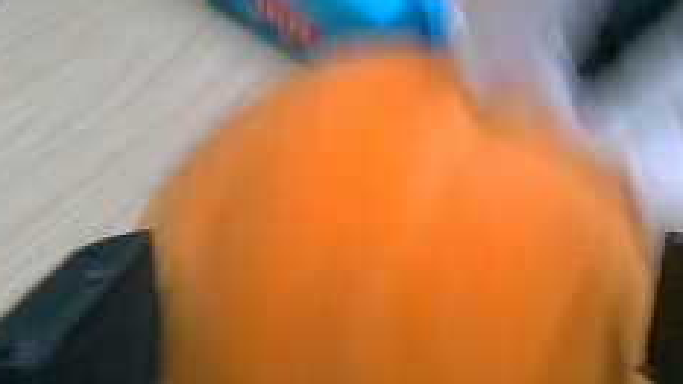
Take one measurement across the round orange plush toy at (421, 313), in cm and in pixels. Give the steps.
Physical size ≈ 7.3 cm
Edges: (162, 313), (646, 313)
Apparent size = 646 − 162 = 484 px
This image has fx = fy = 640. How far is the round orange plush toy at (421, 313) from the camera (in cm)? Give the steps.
Depth = focal length × physical size / apparent size = 640 × 7.3 / 484 = 9.7 cm
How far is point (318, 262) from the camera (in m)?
0.087
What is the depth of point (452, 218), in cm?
10.5
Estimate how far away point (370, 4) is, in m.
0.283
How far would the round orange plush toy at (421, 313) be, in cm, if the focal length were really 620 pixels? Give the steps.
Depth = focal length × physical size / apparent size = 620 × 7.3 / 484 = 9.4 cm
